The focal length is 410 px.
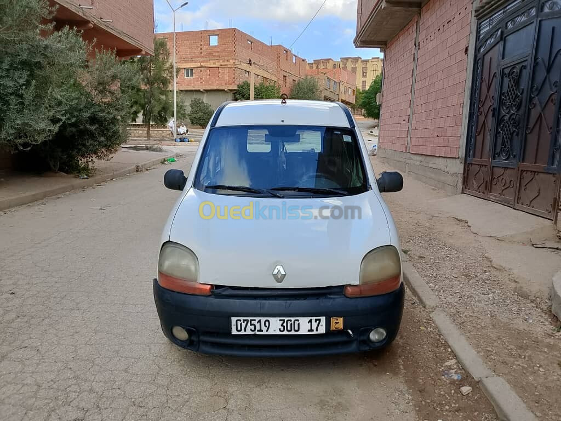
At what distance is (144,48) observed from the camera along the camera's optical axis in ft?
65.0

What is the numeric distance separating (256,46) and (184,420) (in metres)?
63.2

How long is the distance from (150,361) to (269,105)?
2.42m

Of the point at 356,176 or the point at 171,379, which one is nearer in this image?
the point at 171,379

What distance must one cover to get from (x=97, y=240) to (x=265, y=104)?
139 inches

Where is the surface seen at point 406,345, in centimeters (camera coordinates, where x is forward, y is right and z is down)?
(323, 98, 106)

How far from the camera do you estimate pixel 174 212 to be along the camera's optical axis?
2977 millimetres

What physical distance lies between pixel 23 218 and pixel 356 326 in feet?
22.6

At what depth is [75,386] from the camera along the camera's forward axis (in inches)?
103

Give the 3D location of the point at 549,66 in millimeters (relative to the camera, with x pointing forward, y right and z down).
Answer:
(5836, 3798, -2033)

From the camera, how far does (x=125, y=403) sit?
8.10ft

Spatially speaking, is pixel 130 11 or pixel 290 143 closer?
pixel 290 143

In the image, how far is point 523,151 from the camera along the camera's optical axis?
6.35m

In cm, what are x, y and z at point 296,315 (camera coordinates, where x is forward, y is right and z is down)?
(247, 10, 63)

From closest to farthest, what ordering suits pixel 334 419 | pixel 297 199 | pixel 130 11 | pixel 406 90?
pixel 334 419 < pixel 297 199 < pixel 406 90 < pixel 130 11

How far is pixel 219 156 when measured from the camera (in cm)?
354

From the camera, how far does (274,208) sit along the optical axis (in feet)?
9.53

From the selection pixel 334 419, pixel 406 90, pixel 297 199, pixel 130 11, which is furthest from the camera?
pixel 130 11

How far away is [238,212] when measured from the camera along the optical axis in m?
2.87

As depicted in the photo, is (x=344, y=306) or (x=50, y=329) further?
(x=50, y=329)

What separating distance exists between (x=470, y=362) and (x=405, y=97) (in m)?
12.1

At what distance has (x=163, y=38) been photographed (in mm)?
34062

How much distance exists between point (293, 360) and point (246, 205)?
46.1 inches
